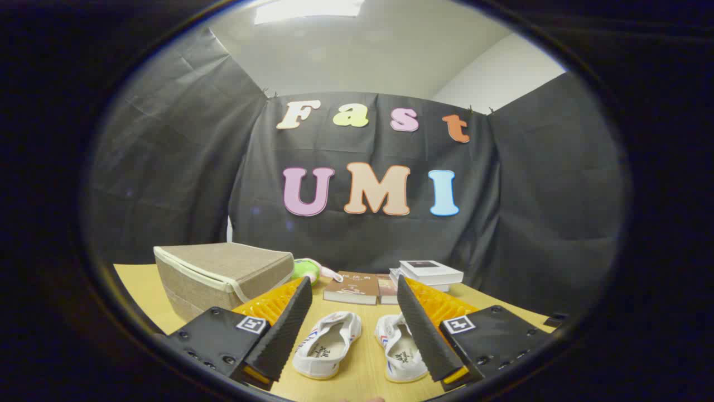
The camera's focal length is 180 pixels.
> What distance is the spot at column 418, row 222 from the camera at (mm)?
1030 millimeters
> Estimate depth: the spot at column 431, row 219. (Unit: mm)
1026 millimeters
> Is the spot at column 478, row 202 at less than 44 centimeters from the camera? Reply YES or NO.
NO
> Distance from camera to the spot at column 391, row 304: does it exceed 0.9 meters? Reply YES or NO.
NO
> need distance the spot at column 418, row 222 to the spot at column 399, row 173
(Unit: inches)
14.0 inches
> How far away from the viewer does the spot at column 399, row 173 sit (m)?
1.075 meters
